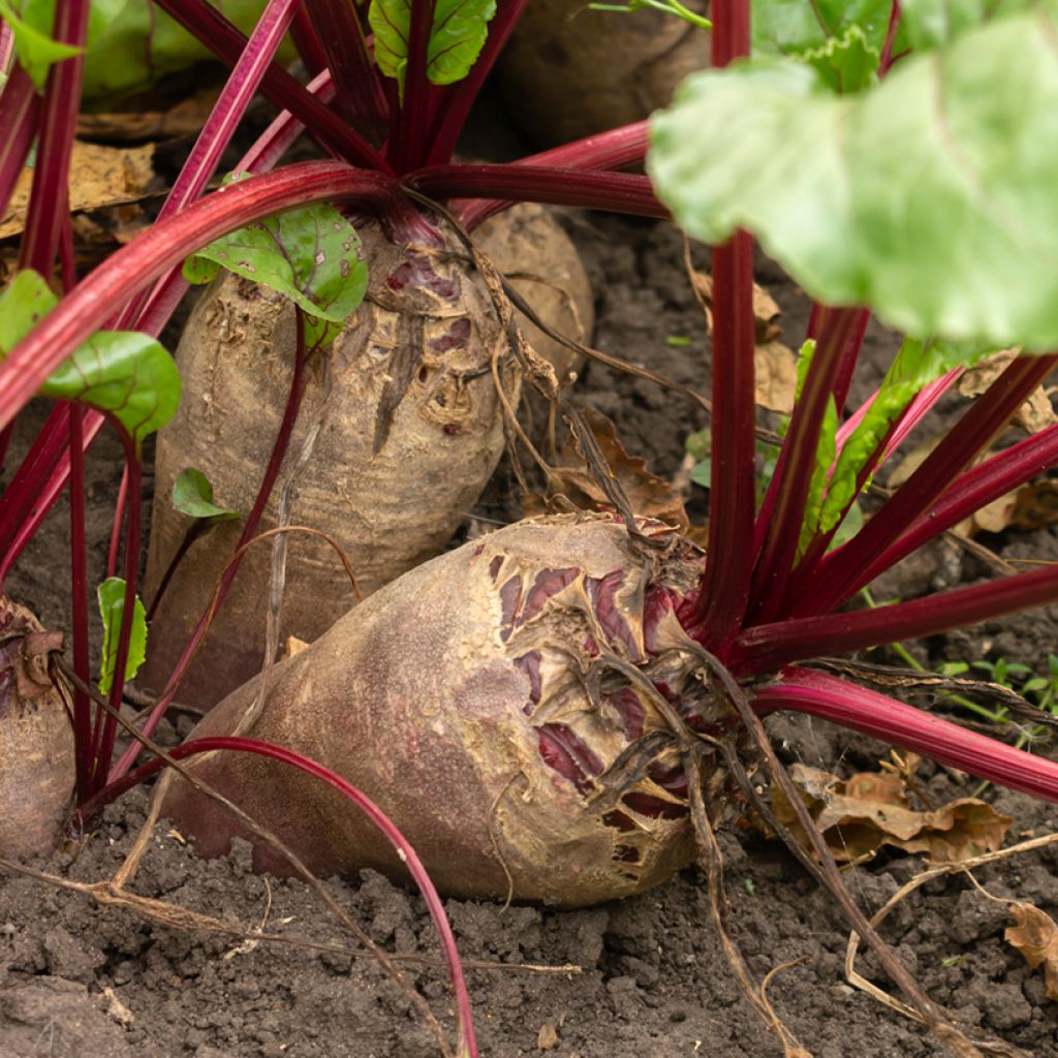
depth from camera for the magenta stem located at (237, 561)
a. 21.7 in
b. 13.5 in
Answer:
a.
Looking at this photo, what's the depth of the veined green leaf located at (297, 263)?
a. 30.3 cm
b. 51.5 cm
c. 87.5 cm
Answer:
b.
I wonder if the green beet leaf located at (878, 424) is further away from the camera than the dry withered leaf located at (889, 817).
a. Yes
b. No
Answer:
b.
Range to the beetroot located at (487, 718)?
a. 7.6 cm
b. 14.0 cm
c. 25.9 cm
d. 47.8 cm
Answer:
d.
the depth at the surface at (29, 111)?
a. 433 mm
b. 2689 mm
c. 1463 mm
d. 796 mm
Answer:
a.
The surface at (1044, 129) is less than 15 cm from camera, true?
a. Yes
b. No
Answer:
b.
